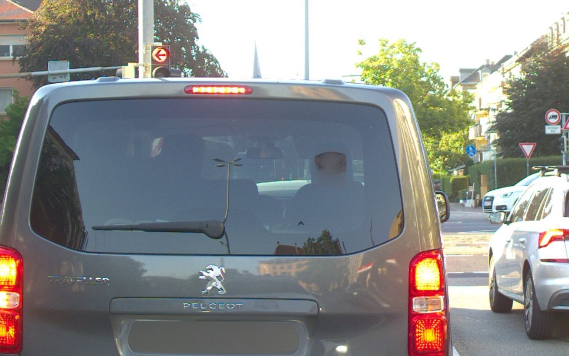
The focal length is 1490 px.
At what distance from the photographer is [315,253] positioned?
18.3 feet

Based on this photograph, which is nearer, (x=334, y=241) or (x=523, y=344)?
(x=334, y=241)

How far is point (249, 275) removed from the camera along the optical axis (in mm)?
5538

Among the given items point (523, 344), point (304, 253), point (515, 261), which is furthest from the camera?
point (515, 261)

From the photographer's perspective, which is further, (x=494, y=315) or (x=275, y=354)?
(x=494, y=315)

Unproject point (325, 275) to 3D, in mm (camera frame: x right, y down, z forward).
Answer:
(154, 359, 5554)

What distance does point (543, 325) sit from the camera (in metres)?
13.5

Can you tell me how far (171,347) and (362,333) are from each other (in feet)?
2.34

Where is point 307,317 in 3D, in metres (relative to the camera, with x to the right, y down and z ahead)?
(0.09, 0.51, 5.54)

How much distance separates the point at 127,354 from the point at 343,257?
2.92ft

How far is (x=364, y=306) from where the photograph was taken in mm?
5527

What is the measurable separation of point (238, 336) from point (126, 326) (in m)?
0.42

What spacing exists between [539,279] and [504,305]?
2.56 m

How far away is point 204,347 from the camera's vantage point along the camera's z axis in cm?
553

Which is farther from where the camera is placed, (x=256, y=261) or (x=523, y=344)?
(x=523, y=344)

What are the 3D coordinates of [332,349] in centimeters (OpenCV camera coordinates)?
(18, 64, 556)

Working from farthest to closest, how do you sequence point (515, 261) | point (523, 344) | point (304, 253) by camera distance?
point (515, 261), point (523, 344), point (304, 253)

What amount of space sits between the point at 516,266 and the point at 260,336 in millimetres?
10280

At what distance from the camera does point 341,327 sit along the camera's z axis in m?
5.50

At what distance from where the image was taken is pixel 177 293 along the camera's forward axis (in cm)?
556

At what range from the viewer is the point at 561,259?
13187mm

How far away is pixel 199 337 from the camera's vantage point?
18.4 feet

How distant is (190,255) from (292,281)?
15.7 inches
